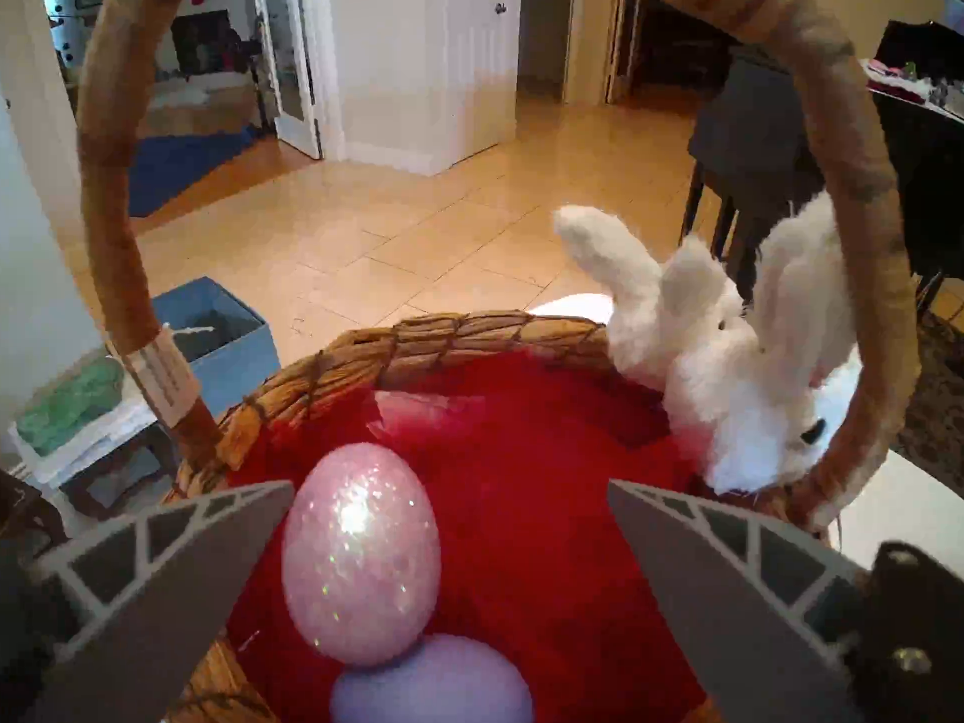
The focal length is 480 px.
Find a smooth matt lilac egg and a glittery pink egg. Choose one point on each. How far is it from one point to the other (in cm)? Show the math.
Smooth matt lilac egg: at (442, 717), depth ≈ 10.9 cm
Glittery pink egg: at (362, 542), depth ≈ 12.0 cm
Offset in the image plane ≈ 4.5 cm
Depth offset = 12.0 - 10.9 = 1.1 cm
Total distance = √(offset in the image plane² + depth offset²) = √(4.5² + 1.1²) = 4.6 cm
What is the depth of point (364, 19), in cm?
262.7
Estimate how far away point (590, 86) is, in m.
4.348
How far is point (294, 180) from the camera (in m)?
3.001
